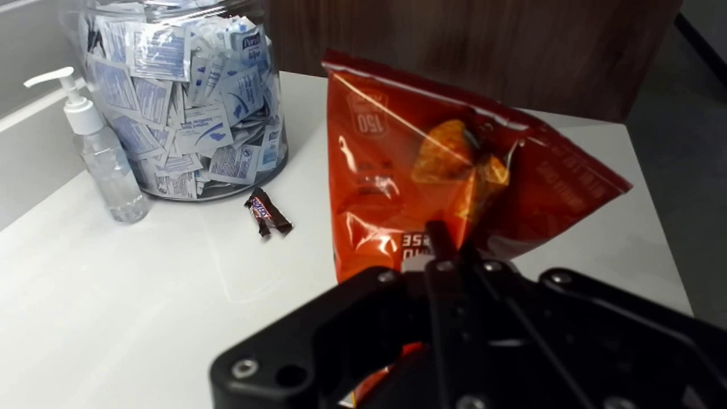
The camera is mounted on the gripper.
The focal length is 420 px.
Q: What's the depth to the candy wrapper at 266,214? No need to be exact.
A: 49 centimetres
Q: What's the depth to the packet at 364,170? No need to be exact.
A: 17 centimetres
Q: What's the depth to the soap bottle at 113,165? No need to be exact.
A: 46 centimetres
